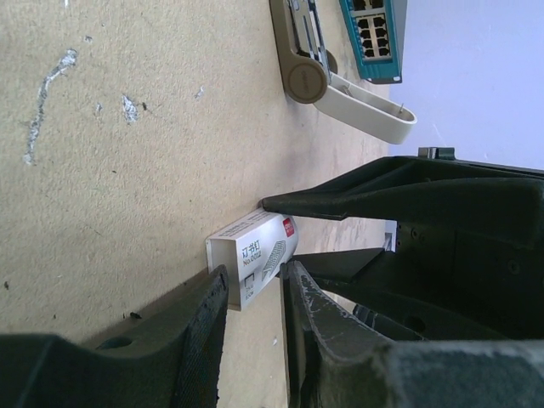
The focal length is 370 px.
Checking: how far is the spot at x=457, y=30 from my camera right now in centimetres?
60.8 centimetres.
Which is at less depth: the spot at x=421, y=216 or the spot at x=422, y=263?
The spot at x=421, y=216.
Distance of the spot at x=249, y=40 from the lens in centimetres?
17.2 centimetres.
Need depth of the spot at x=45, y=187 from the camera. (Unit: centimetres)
8.5 centimetres.
